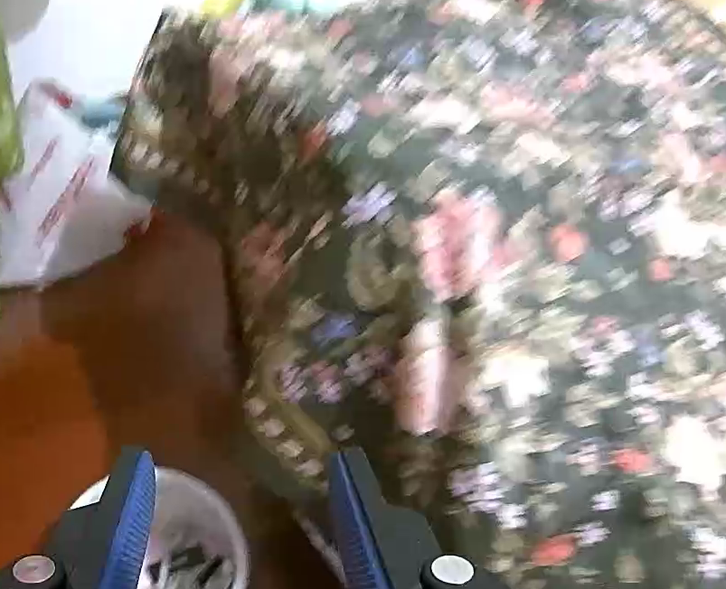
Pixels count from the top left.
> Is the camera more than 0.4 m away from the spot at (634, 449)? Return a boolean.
False
